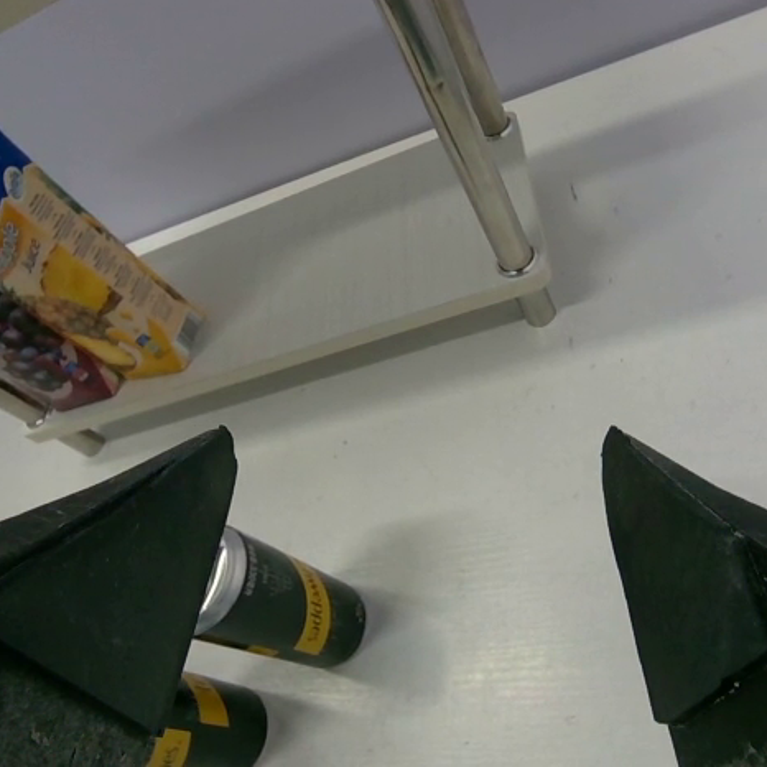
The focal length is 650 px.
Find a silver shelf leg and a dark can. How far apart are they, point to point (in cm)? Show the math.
Silver shelf leg: pixel (436, 41), depth: about 32.7 cm
Dark can: pixel (272, 606), depth: about 33.7 cm
Offset across the image: about 30.3 cm
Depth offset = 33.7 - 32.7 = 1.0 cm
Distance = sqrt(offset across the image^2 + depth offset^2) = sqrt(30.3^2 + 1.0^2) = 30.3 cm
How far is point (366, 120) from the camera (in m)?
0.697
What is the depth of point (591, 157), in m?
0.584
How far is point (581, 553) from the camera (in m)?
0.399
